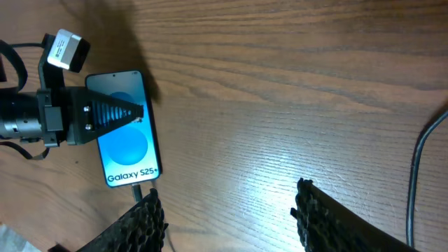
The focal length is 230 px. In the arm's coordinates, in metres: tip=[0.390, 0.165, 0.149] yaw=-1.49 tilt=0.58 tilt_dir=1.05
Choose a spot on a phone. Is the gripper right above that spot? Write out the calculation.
Phone: pixel (128, 146)
Spot straight below the gripper: (295, 144)
Error right in the image ~ -0.215 m
Error up in the image ~ -0.020 m
Image right, in the arm's axes = (cos(yaw), sin(yaw)) = (cos(-1.49), sin(-1.49)) = (0.081, -0.997)
Image up, in the arm's axes = (-sin(yaw), cos(yaw)) = (0.997, 0.081)
Move = error right * image right + error up * image up = -0.215 * (0.081, -0.997) + (-0.020) * (0.997, 0.081) = (-0.037, 0.213) m
Goal = tip + move = (0.390, 0.165) + (-0.037, 0.213) = (0.353, 0.378) m
Distance to move = sqrt((-0.037)**2 + 0.213**2) = 0.216 m
Lined up (within 0.02 m)? 0.216 >= 0.02, so no
